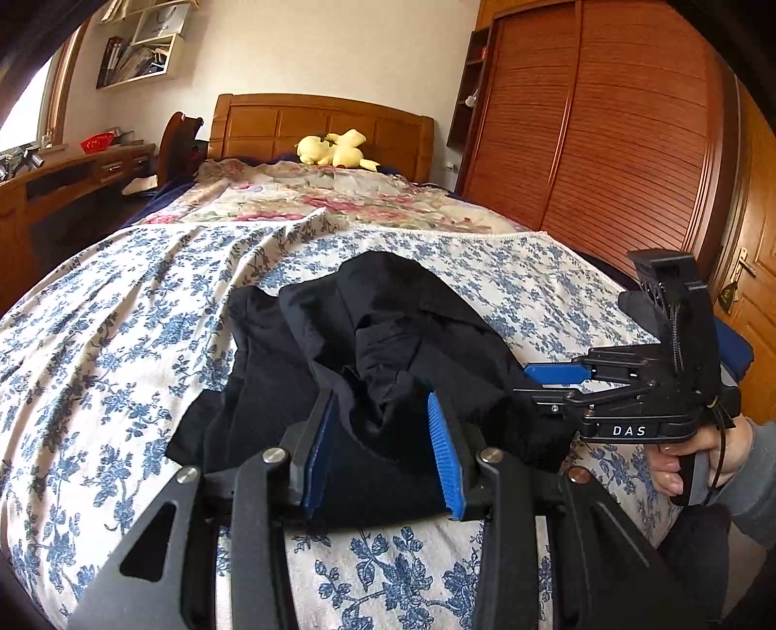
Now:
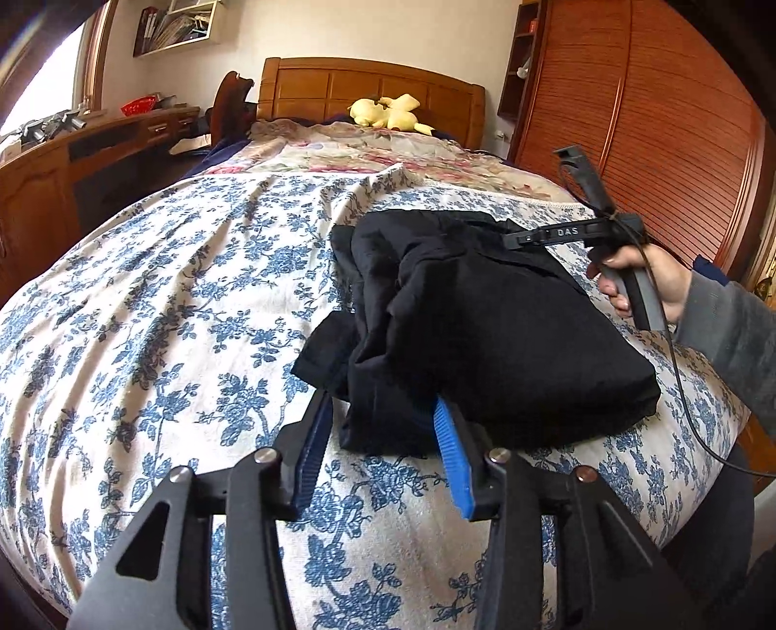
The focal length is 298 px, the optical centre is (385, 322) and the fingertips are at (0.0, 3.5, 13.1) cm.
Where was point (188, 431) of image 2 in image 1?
[75, 491]
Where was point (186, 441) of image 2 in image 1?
[73, 499]
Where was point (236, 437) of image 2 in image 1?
[104, 500]
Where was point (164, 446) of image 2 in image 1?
[61, 500]
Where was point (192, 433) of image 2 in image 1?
[78, 493]
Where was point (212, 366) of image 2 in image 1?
[97, 437]
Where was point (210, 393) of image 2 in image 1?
[93, 461]
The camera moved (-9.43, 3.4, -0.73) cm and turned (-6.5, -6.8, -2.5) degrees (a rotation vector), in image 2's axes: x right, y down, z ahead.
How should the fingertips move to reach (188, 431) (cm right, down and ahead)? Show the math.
In image 1: (75, 491)
Lens distortion: too large to triangulate
Estimated depth ≈ 13.4 cm
Right of the camera ≈ -11.2 cm
Down from the camera ≈ 6.2 cm
Offset = (right, down, depth) - fingertips = (-11.2, 6.2, 13.4) - (0.0, 3.5, 13.1) = (-11.2, 2.7, 0.3) cm
Between the fingers? no
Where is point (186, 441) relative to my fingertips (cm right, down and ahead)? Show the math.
In image 1: (73, 499)
Lens distortion: too large to triangulate
Estimated depth ≈ 12.8 cm
Right of the camera ≈ -11.0 cm
Down from the camera ≈ 6.6 cm
Offset = (right, down, depth) - fingertips = (-11.0, 6.6, 12.8) - (0.0, 3.5, 13.1) = (-11.0, 3.1, -0.3) cm
Between the fingers? no
